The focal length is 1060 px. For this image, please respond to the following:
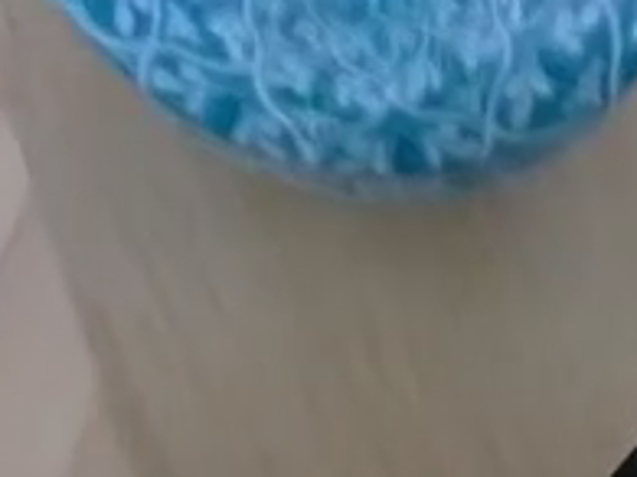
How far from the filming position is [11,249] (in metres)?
0.28

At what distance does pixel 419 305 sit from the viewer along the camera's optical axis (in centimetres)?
12.5

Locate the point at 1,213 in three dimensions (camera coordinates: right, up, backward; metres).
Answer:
(-0.071, 0.005, -0.277)

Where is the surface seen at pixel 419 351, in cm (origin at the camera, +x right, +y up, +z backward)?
(1.2, -1.3, -12.4)

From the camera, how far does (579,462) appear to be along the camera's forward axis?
0.403 feet

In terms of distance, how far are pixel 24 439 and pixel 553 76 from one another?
0.710 ft

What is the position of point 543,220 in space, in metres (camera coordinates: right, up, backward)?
(0.027, 0.002, -0.124)

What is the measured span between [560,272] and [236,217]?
0.123 ft

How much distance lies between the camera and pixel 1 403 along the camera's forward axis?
0.903 ft

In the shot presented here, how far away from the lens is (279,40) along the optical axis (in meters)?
0.09

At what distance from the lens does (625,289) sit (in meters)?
0.12

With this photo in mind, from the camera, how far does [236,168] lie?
0.13 m

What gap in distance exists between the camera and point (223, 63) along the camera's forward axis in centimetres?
8.7

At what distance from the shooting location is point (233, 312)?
0.412 ft
